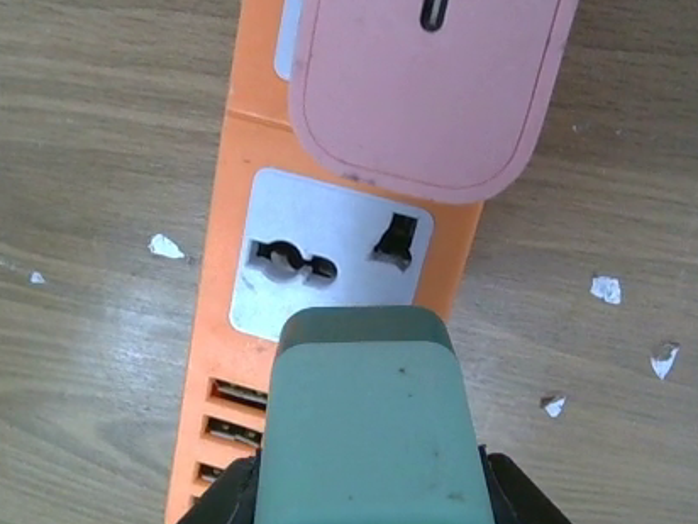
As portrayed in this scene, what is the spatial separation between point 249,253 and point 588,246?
2.89 inches

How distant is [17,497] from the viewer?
20.3 centimetres

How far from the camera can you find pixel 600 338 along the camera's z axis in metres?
0.15

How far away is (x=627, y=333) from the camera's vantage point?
0.487 ft

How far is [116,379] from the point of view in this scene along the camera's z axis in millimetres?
181

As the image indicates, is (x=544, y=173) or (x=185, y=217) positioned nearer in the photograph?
(x=544, y=173)

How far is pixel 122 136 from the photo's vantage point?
6.21 inches

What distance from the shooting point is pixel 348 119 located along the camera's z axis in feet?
0.23

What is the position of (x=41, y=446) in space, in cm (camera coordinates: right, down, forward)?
(-8.9, 5.4, 19.4)

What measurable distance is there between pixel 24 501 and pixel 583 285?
175mm

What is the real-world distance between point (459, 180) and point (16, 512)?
0.20 m

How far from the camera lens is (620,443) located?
0.16 metres

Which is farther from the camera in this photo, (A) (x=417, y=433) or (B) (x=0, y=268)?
(B) (x=0, y=268)

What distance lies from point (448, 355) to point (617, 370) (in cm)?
8.0

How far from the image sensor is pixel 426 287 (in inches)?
4.79

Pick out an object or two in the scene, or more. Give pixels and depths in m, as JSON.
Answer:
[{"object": "green plug", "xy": [370, 484], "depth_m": 0.070}, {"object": "orange power strip", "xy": [217, 363], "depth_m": 0.135}, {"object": "pink plug", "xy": [444, 16], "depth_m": 0.066}]

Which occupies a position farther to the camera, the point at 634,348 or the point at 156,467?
the point at 156,467

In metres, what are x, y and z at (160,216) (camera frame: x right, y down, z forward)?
(-0.046, -0.011, 0.162)
